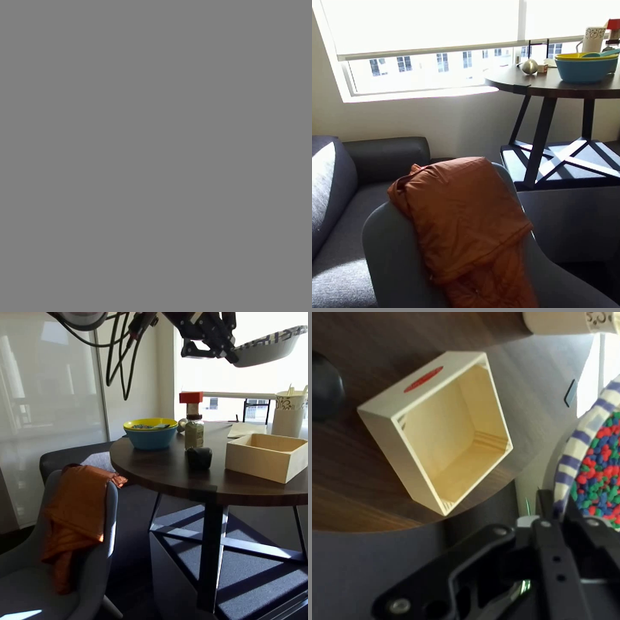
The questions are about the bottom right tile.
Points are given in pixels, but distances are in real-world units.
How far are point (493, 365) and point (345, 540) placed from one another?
2.524ft

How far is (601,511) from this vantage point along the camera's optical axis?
20.1 centimetres

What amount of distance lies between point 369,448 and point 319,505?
0.237 ft

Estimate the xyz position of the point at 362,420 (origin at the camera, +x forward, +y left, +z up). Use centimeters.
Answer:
(32.9, 10.3, 4.6)

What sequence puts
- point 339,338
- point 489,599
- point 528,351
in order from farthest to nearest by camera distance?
point 528,351 → point 339,338 → point 489,599

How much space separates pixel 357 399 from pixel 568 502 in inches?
9.79

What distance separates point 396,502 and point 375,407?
0.121m

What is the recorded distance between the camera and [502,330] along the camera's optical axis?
0.432m

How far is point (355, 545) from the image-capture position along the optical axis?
1009 millimetres

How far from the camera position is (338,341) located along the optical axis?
0.974 feet

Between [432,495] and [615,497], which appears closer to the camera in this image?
[615,497]

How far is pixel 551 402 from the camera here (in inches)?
21.54

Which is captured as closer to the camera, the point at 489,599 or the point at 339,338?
the point at 489,599

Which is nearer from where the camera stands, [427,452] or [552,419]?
[427,452]

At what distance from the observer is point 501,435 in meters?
0.394

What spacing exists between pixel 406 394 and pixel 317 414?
8.6cm

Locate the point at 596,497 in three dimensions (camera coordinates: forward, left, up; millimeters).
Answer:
(197, -85, -21)

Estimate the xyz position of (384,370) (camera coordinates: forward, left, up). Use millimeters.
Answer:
(332, 82, 98)

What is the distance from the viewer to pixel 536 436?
540 mm

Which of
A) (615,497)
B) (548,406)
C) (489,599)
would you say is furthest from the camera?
(548,406)

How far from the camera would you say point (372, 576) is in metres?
1.066

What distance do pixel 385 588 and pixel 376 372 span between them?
0.954 m

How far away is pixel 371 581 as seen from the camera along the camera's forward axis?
1068 mm
